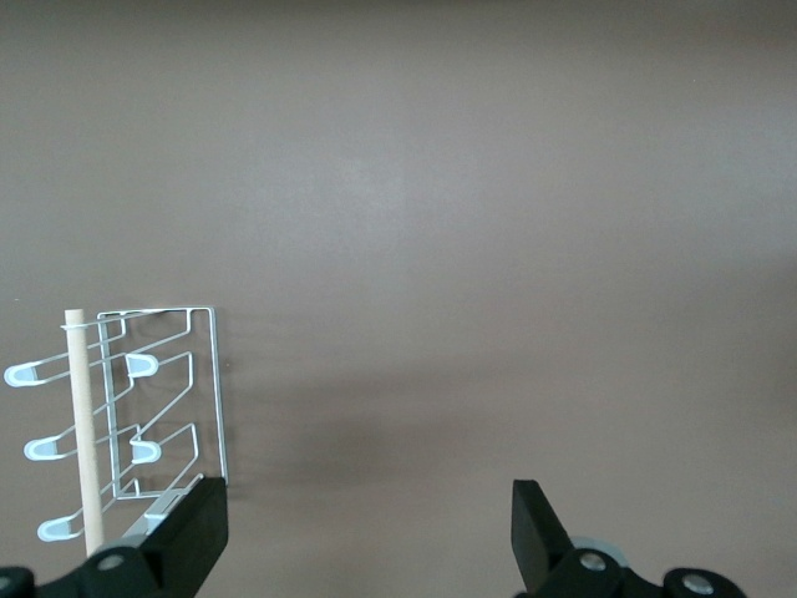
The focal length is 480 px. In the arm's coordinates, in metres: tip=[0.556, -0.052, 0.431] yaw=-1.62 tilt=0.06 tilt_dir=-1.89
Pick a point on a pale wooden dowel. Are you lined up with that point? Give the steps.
Pale wooden dowel: pixel (76, 333)
Going straight down, the gripper lands at: (373, 319)
Error right in the image ~ -0.250 m
Error up in the image ~ 0.019 m, after correcting for the viewing angle (in raw pixels, the point is below the landing spot)
Image right, in the arm's axes = (cos(yaw), sin(yaw)) = (cos(-1.62), sin(-1.62)) = (-0.049, -0.999)
Image up, in the arm's axes = (-sin(yaw), cos(yaw)) = (0.999, -0.049)
Move = error right * image right + error up * image up = -0.250 * (-0.049, -0.999) + 0.019 * (0.999, -0.049) = (0.031, 0.249) m
Target = tip + move = (0.556, -0.052) + (0.031, 0.249) = (0.587, 0.197) m
Length of the move = sqrt(0.031**2 + 0.249**2) = 0.251 m
Lined up (within 0.02 m)? 0.251 >= 0.02, so no
